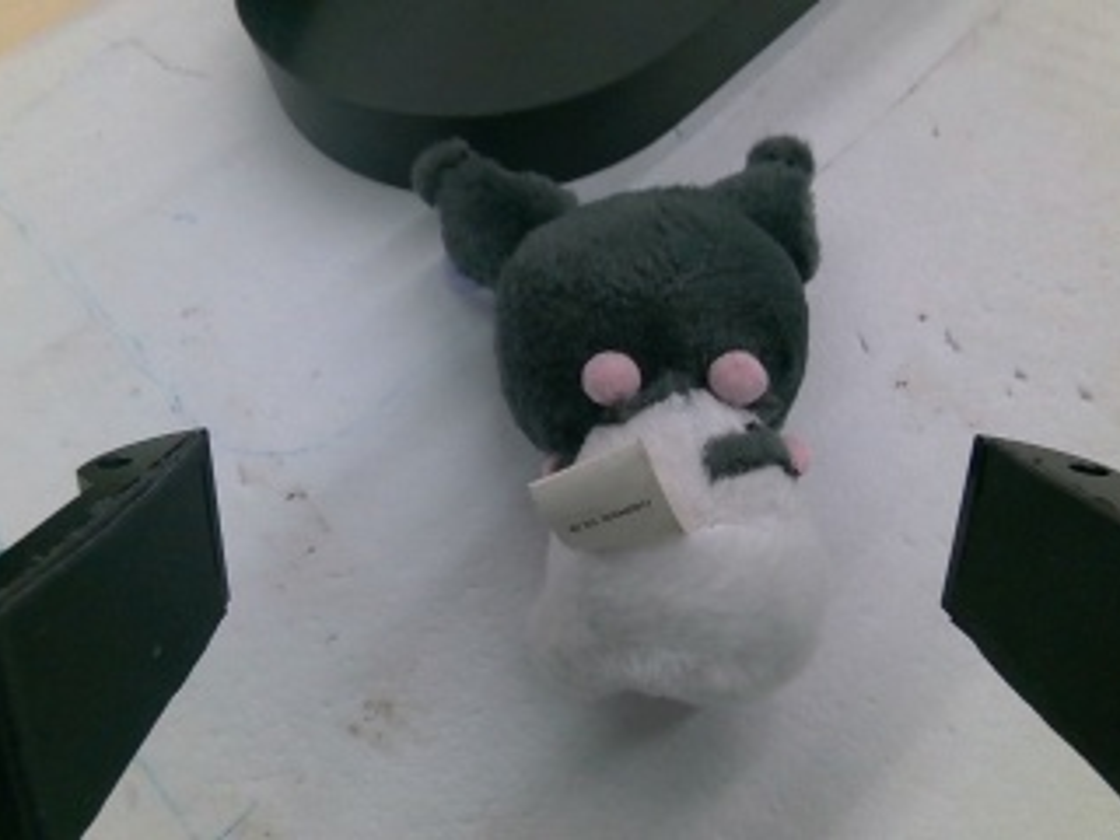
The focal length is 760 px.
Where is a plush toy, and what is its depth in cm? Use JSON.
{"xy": [645, 281], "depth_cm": 13.9}
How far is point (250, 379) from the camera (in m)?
0.200
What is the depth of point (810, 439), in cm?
17.7
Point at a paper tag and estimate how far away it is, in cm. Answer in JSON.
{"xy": [603, 502], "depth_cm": 11.0}
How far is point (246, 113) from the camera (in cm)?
24.2
